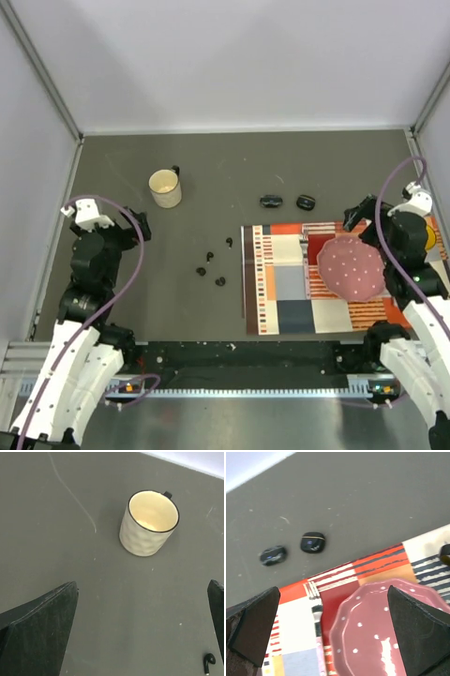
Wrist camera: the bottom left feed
Left of the end effector or right of it, where's the cream mug at <149, 523>? Tell me briefly.
Right, no doubt.
how far forward must the claw go to be level with the cream mug at <149, 523>
Report lengths in cm. Round it. Tell me briefly.
Still 24 centimetres.
